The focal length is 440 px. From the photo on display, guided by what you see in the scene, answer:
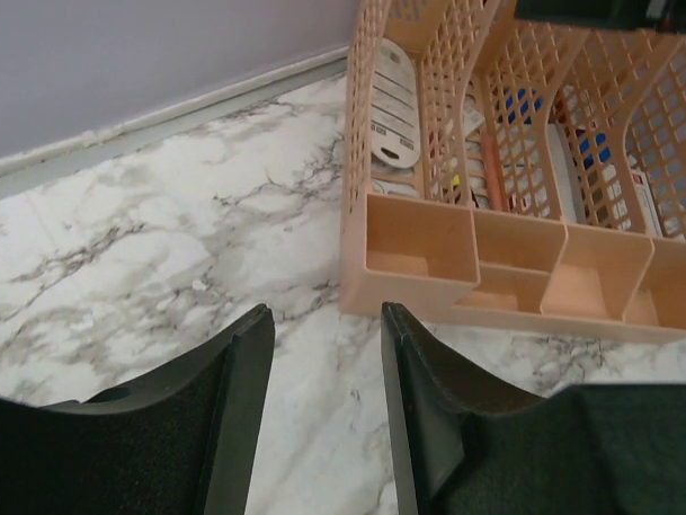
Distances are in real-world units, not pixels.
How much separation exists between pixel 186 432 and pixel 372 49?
1.190 feet

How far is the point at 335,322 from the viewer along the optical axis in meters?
0.365

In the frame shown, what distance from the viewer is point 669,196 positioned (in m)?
0.432

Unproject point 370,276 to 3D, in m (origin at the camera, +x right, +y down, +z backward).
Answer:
(0.018, 0.013, -0.294)

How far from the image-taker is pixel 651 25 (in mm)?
204

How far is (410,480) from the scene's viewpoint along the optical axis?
0.088 meters

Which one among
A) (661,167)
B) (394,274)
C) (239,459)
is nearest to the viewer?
(239,459)

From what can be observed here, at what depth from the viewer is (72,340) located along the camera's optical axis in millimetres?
318

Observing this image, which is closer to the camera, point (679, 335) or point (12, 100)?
point (12, 100)

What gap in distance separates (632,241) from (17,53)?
49.2 cm

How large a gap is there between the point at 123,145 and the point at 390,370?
1.226 ft

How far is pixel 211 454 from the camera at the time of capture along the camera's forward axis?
79mm

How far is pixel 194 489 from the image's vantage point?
0.071 m

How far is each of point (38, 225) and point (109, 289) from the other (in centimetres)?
8.0

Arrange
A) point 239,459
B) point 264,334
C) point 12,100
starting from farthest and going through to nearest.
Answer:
point 12,100 → point 264,334 → point 239,459

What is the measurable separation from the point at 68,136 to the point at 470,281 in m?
0.369

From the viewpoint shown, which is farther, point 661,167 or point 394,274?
point 661,167

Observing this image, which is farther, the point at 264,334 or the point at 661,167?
the point at 661,167

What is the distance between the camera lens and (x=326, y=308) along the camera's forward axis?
14.51 inches

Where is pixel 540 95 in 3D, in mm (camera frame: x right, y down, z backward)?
(181, -149, -400)

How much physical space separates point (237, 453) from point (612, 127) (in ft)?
1.500

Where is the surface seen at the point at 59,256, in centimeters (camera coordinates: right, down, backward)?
(-22.1, -0.1, -34.3)

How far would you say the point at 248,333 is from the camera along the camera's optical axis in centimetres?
11.2
